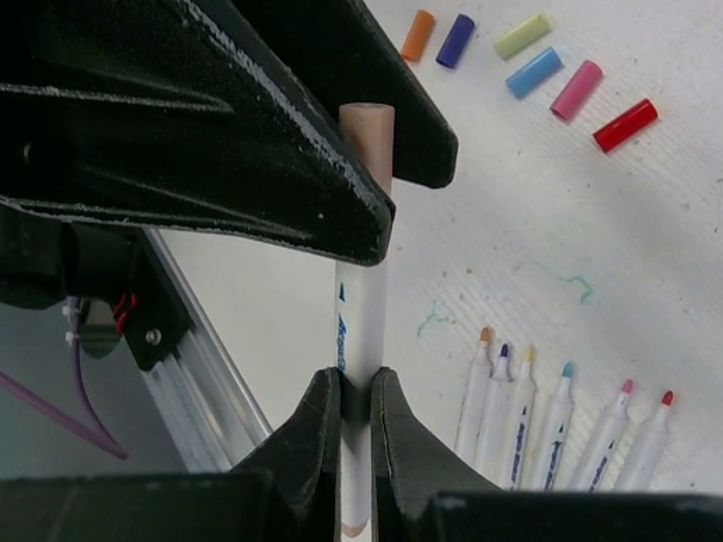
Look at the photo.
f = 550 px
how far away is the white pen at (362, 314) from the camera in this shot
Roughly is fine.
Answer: ~13 centimetres.
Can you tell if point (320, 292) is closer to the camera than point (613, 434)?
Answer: No.
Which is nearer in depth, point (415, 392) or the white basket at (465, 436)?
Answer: I can't find the white basket in this picture.
